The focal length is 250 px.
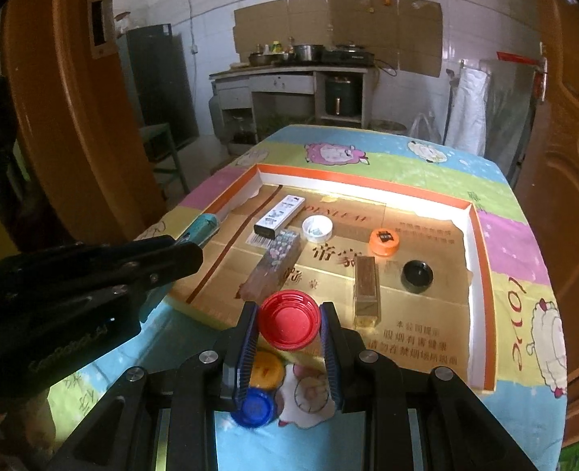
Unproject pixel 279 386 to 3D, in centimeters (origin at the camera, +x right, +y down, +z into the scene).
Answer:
(-0.7, 10.5, 15.3)

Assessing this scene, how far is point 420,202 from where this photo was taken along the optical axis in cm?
27.6

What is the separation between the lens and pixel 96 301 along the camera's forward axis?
0.061 m

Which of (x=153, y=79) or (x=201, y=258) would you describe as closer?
(x=201, y=258)

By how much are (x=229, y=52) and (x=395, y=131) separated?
5.671ft

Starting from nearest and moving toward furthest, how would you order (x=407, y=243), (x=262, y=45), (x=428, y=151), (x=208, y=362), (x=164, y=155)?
(x=208, y=362) → (x=407, y=243) → (x=428, y=151) → (x=262, y=45) → (x=164, y=155)

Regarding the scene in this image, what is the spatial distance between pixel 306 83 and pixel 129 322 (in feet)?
5.575

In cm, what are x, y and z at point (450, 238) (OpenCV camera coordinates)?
(18.2, 0.2, 24.1)

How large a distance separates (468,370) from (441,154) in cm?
44.2

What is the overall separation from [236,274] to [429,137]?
1260 millimetres

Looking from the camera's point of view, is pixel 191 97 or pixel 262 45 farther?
pixel 191 97

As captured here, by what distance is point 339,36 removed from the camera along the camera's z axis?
1486 millimetres

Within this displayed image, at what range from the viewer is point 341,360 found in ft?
0.252

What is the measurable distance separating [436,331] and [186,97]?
3006 millimetres

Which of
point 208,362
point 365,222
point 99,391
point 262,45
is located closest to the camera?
point 208,362

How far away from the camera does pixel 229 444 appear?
0.400 ft

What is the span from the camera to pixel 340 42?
151.3cm

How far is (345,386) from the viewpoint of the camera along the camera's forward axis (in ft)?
0.221

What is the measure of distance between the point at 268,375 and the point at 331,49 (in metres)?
1.822

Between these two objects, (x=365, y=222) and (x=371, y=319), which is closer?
(x=371, y=319)

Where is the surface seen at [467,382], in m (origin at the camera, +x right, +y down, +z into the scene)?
(0.137, 0.111, 0.130)

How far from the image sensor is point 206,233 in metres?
0.154

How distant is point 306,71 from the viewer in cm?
135.8
